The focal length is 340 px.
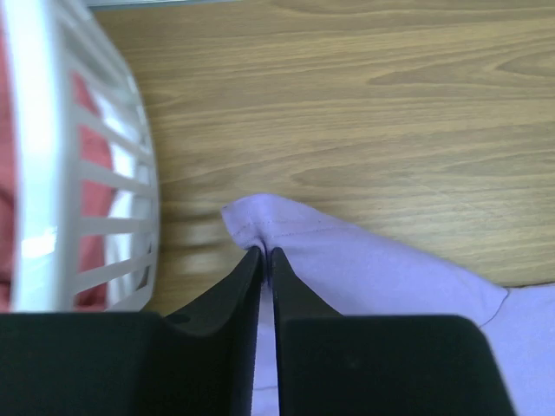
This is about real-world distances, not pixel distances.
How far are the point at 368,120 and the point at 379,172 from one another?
39mm

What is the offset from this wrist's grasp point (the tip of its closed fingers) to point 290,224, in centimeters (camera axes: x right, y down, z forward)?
(1.5, -0.9, 10.7)

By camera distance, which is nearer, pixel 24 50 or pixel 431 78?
pixel 24 50

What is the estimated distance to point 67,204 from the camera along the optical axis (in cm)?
9.7

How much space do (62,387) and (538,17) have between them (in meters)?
0.349

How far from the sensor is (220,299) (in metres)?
0.089

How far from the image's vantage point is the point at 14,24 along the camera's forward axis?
95mm

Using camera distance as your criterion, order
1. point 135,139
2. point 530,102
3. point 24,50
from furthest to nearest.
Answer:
1. point 530,102
2. point 135,139
3. point 24,50

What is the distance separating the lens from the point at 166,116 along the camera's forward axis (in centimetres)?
25.6

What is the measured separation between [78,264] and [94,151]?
10.5cm

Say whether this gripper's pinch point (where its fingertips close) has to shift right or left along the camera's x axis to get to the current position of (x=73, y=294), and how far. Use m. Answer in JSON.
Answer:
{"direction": "left", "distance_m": 0.056}

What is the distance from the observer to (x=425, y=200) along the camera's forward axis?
0.822ft

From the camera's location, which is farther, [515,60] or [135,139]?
[515,60]

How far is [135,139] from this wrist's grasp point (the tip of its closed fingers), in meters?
0.120

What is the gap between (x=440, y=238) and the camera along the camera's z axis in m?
0.250

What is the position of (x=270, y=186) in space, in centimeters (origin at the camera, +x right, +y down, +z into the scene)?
(-0.7, -1.9, 25.3)

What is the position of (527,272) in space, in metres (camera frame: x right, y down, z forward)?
(0.183, 0.045, 0.248)

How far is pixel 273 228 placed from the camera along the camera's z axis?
0.828ft

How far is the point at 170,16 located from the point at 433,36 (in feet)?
0.659

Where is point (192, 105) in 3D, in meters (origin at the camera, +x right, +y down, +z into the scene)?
(-0.066, -0.081, 0.256)

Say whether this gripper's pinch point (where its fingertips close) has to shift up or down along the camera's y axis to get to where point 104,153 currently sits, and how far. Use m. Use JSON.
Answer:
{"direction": "up", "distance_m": 0.051}

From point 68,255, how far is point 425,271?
236 millimetres

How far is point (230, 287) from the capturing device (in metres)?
0.098

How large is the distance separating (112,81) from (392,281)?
0.235 meters

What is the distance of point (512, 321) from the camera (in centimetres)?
25.7

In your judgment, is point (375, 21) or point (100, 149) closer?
point (100, 149)

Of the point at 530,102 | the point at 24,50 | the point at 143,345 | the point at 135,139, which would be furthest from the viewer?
the point at 530,102
